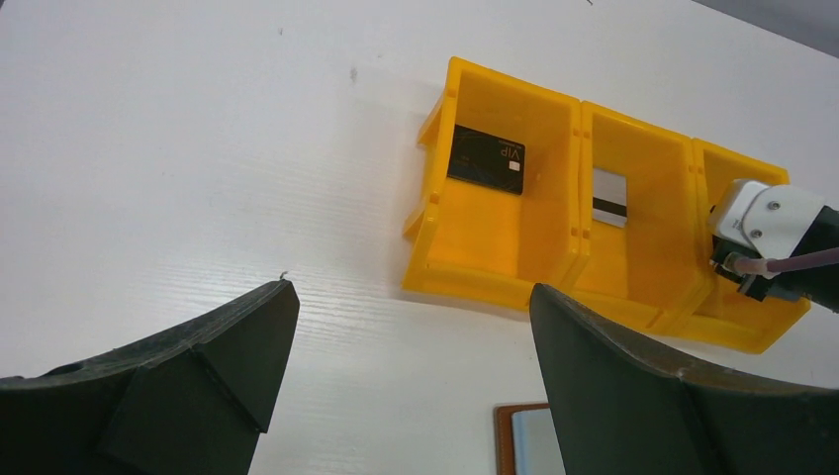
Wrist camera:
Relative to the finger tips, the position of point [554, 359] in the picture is lower.
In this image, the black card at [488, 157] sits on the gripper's right.
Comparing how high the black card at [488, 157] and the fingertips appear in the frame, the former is higher.
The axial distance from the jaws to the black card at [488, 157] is 0.236 meters.
